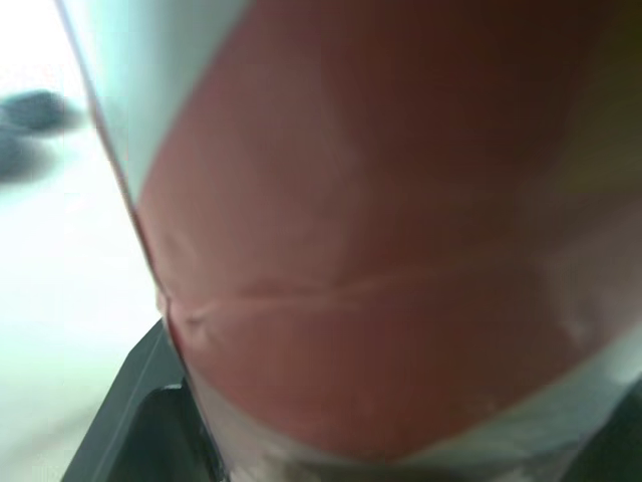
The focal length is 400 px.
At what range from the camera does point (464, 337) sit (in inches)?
2.40

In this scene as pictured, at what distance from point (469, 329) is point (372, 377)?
17mm

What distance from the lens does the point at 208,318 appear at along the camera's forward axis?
63 mm

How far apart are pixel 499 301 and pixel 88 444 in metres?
0.064

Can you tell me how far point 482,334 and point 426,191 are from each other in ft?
0.081

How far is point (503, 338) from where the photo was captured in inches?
2.43

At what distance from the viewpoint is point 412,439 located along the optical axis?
6.3cm

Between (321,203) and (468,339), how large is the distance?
3.1cm

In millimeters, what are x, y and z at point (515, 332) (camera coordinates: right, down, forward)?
(30, 14, 62)

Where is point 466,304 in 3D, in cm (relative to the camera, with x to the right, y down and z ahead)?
(2.2, 1.0, 6.0)

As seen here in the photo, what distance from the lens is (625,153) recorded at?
5.0cm

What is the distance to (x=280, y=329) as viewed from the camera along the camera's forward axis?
6.1 centimetres

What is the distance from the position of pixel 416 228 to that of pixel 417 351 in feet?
0.063

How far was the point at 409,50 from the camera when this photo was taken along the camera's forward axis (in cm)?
4.8

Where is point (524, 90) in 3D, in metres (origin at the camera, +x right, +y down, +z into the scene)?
(0.026, -0.019, 0.050)

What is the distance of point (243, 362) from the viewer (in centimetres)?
6.3

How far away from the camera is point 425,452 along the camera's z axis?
6.4 cm
